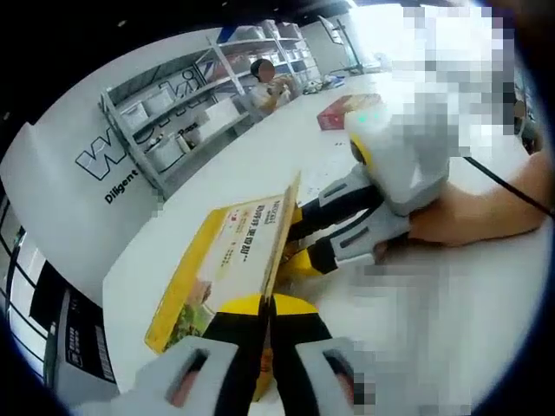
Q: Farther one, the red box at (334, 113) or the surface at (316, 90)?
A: The surface at (316, 90).
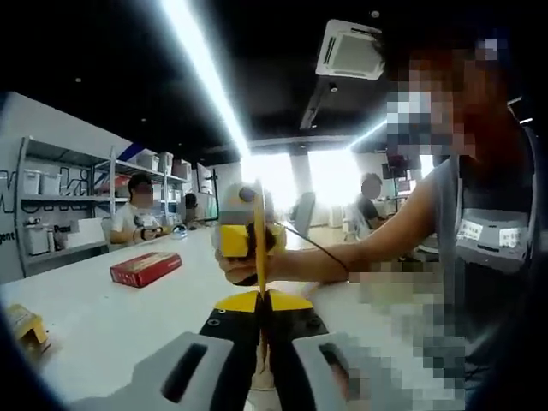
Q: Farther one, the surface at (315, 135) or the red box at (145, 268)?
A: The surface at (315, 135).
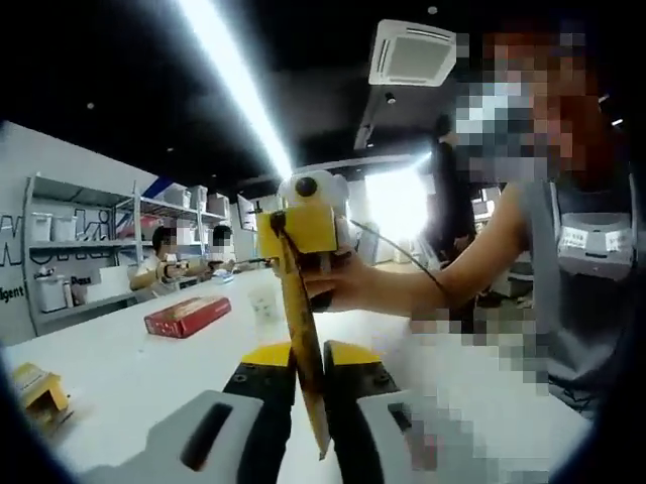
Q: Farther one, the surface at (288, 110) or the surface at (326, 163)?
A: The surface at (326, 163).
